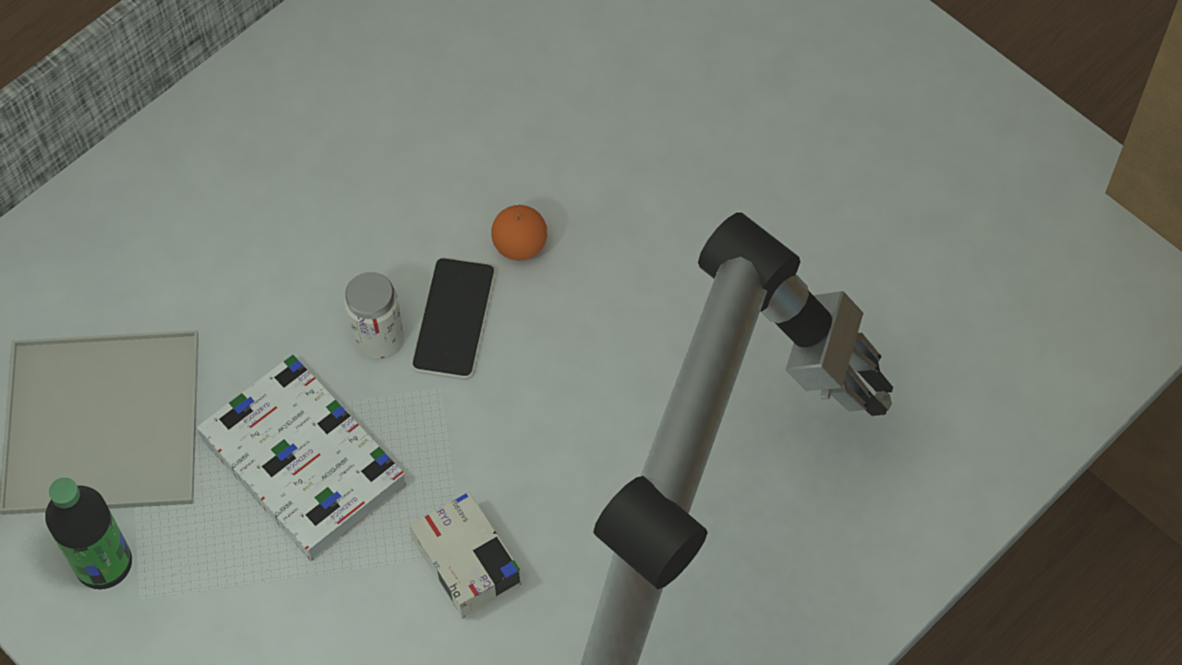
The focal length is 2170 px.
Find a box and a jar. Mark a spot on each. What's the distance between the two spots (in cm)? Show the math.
Box: at (465, 554), depth ≈ 241.2 cm
Jar: at (374, 315), depth ≈ 248.4 cm
Difference in the image plane ≈ 28.8 cm
Depth difference = 248.4 − 241.2 = 7.2 cm
Straight-line distance = √(difference in the image plane² + depth difference²) = √(28.8² + 7.2²) = 29.7 cm
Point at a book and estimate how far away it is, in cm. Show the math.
Pixel: (302, 457)
Opposite edges: (244, 390), (361, 521)
Apparent size = √((361 − 244)² + (521 − 390)²) = 176 px
Physical size ≈ 21.2 cm
Distance from the camera = focal length × physical size ÷ apparent size = 2170 × 21.2 ÷ 176 = 261.4 cm
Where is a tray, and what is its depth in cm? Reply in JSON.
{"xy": [102, 419], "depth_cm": 254.1}
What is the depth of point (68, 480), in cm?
228.7
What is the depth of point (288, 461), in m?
2.480
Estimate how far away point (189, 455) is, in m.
2.518
